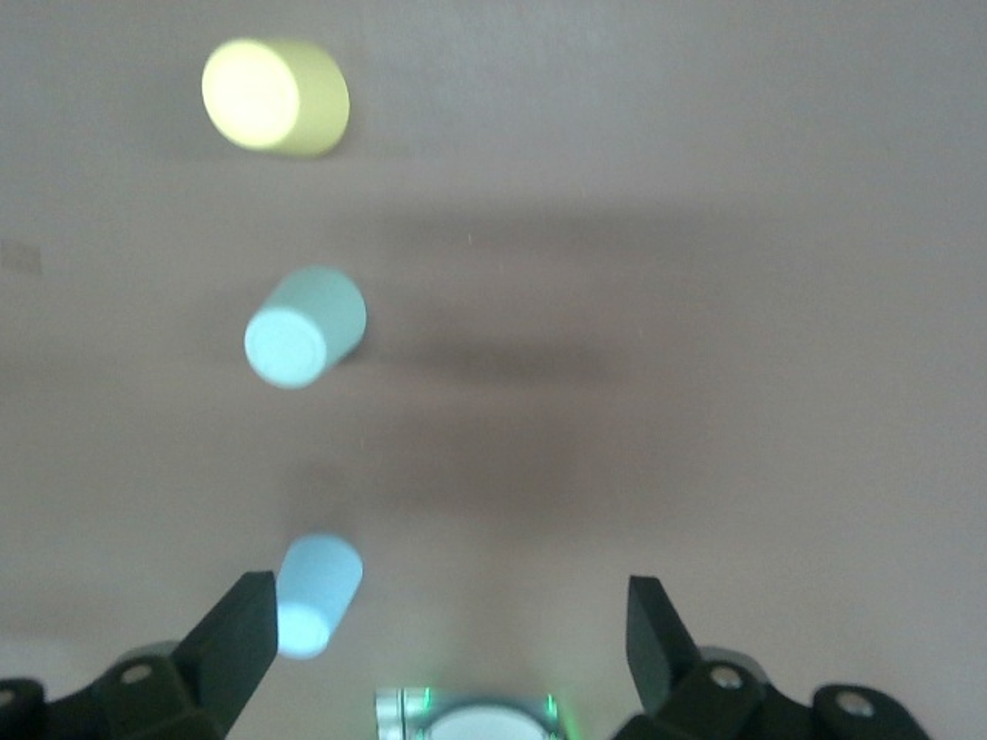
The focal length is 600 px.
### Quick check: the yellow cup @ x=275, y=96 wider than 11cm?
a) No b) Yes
a)

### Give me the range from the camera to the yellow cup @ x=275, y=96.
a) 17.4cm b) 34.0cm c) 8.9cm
b)

